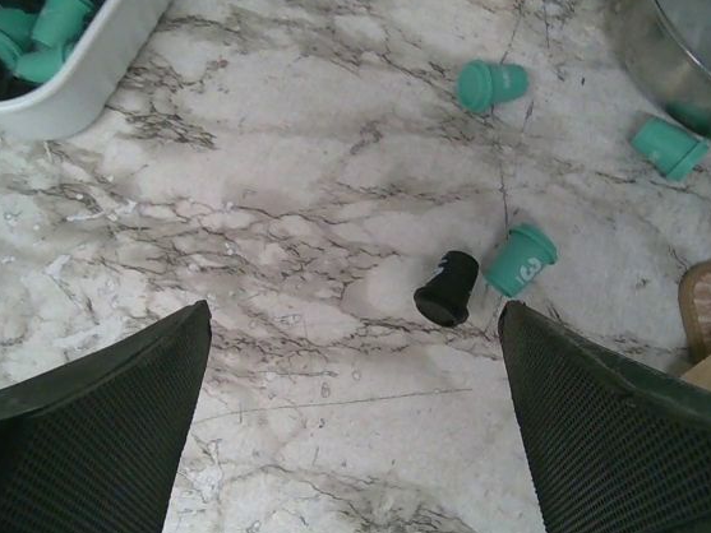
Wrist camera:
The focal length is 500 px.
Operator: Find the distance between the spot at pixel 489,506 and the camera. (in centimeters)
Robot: It's 30.9cm away.
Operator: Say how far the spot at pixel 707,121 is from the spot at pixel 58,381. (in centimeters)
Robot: That's roughly 40.3cm.
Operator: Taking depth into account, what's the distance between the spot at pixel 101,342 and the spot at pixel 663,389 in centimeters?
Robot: My estimate is 32.4cm.
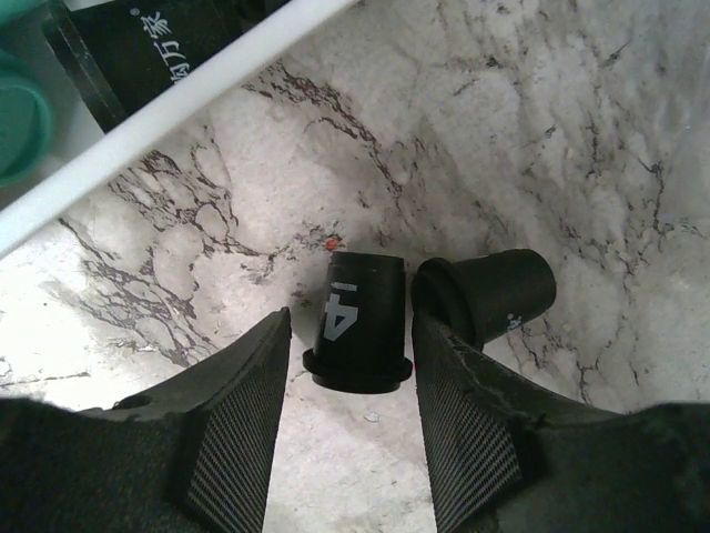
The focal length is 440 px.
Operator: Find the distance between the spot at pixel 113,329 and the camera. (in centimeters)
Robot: It's 14.8cm away.
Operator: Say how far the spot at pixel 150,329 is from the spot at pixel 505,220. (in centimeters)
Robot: That's roughly 13.3cm.
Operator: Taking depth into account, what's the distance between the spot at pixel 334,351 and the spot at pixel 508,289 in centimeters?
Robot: My estimate is 5.9cm.
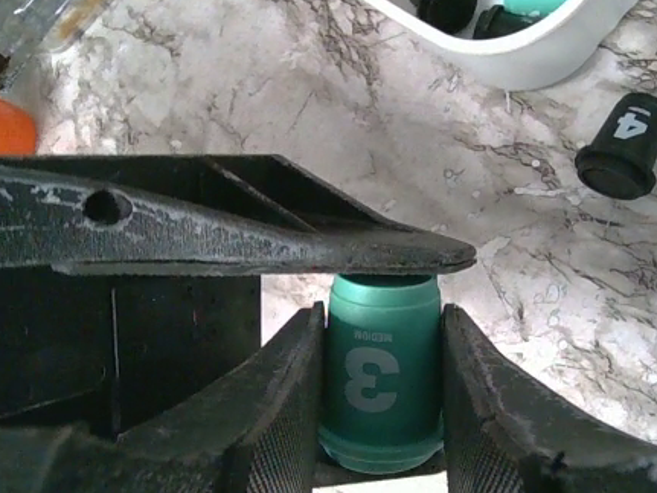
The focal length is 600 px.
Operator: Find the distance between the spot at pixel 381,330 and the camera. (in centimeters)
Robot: It's 12.6cm away.
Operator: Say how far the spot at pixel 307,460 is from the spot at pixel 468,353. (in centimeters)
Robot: That's roughly 3.9cm.
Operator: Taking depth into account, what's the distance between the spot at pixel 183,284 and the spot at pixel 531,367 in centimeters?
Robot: My estimate is 17.4cm.
